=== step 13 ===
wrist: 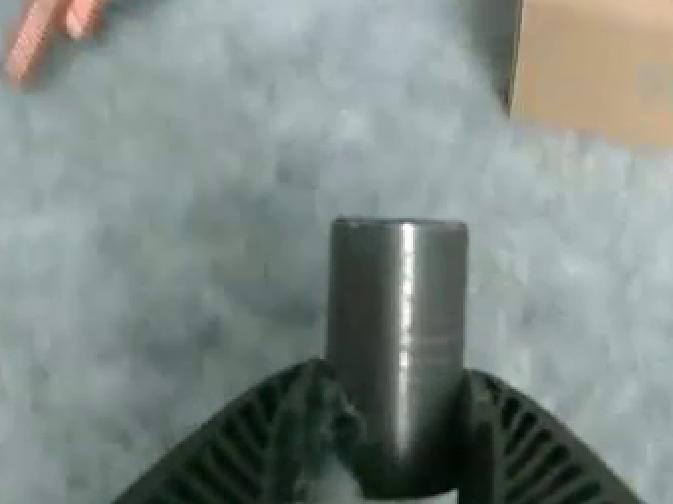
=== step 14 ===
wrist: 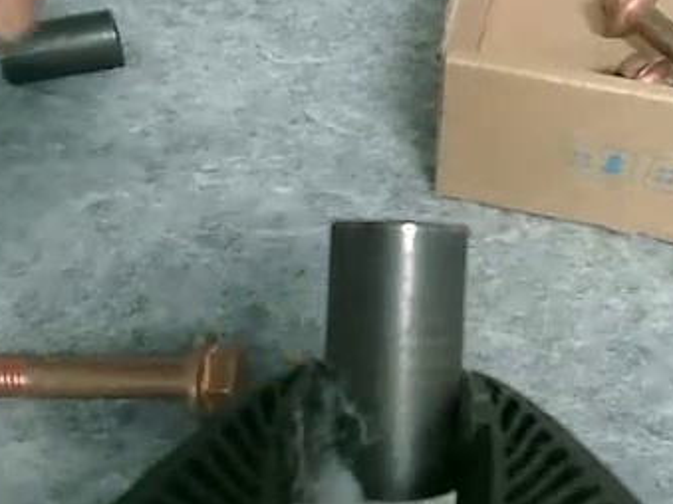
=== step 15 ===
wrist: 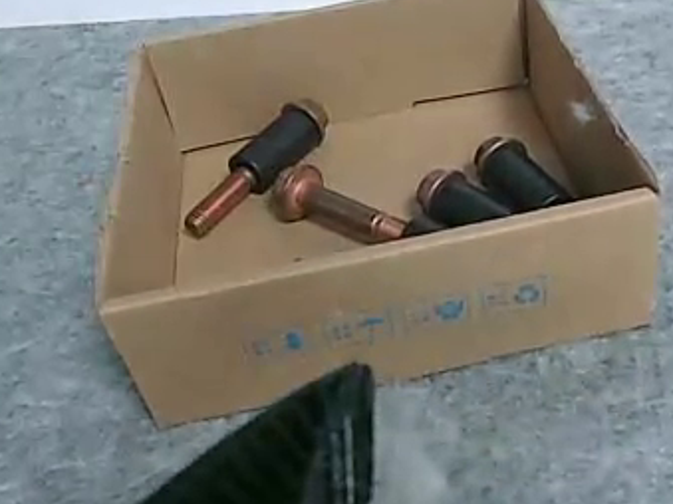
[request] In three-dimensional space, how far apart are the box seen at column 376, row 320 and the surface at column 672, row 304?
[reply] roughly 94 mm
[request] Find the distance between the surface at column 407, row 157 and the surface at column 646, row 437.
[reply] roughly 153 mm
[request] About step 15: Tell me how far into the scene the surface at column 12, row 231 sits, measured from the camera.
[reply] roughly 359 mm
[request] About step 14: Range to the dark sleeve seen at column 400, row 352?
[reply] roughly 123 mm
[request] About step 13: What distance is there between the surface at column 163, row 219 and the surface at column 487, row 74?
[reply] roughly 95 mm
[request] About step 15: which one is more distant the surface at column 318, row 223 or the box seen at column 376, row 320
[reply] the surface at column 318, row 223
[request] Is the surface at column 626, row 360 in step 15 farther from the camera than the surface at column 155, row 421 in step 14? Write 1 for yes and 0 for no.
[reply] 1
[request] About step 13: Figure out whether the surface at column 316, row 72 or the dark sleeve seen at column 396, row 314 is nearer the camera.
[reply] the dark sleeve seen at column 396, row 314
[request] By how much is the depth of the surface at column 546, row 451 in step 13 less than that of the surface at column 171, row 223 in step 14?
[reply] 137 mm
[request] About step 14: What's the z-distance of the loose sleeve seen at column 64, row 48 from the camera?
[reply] roughly 274 mm
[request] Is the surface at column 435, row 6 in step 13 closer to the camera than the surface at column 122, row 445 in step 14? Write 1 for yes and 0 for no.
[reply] 0
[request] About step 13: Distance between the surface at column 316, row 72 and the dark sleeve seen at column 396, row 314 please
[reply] roughly 142 mm
